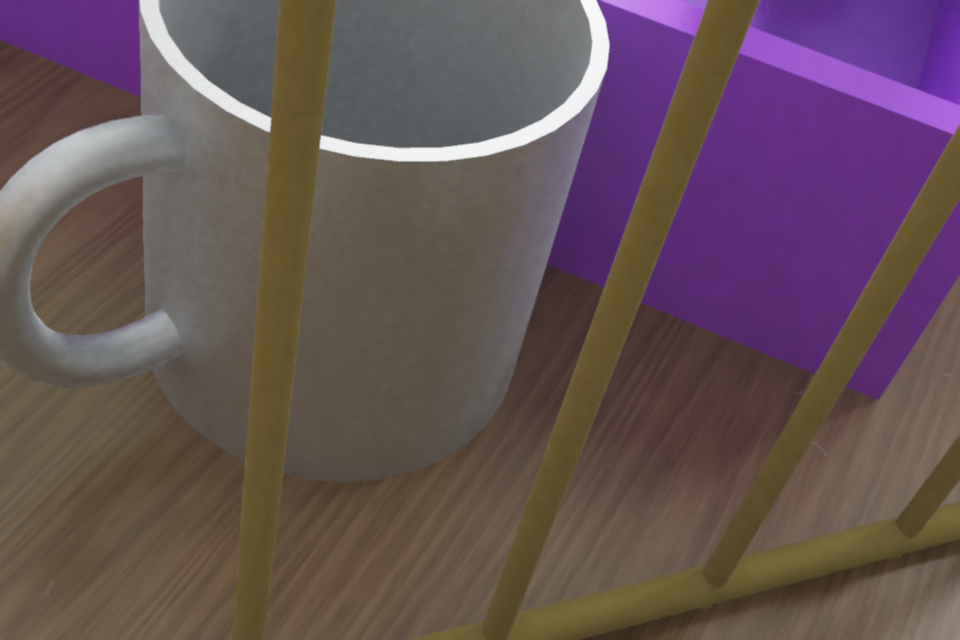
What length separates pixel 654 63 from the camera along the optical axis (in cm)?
27.2

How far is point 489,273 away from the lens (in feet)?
0.765

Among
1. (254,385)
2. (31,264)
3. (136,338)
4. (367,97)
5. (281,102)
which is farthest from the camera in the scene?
(367,97)

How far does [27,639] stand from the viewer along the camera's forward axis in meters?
0.233

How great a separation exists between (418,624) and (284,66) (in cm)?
15.0

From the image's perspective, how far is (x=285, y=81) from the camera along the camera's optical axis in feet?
0.407

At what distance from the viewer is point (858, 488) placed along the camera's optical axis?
0.290 m

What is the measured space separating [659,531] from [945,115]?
10.3 centimetres

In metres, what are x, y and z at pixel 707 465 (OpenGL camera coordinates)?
(0.050, -0.032, -0.287)

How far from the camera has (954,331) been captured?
33.0cm

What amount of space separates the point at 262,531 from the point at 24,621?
0.079 metres

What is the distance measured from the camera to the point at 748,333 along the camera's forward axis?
1.020ft

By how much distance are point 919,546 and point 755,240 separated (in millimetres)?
75

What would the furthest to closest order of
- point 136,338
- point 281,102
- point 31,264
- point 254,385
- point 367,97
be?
point 367,97 → point 136,338 → point 31,264 → point 254,385 → point 281,102

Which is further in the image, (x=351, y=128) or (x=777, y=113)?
(x=351, y=128)

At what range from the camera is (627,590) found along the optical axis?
0.251 m

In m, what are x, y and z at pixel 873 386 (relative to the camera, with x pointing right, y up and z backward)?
(0.093, -0.016, -0.307)

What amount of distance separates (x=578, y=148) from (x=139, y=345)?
0.092m

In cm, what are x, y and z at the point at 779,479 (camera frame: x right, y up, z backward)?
(5.3, -2.8, -22.9)

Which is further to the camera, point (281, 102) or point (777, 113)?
point (777, 113)

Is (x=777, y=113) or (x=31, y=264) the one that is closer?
(x=31, y=264)

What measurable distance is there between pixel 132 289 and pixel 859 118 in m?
0.161

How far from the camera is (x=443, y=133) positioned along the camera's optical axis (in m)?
0.294
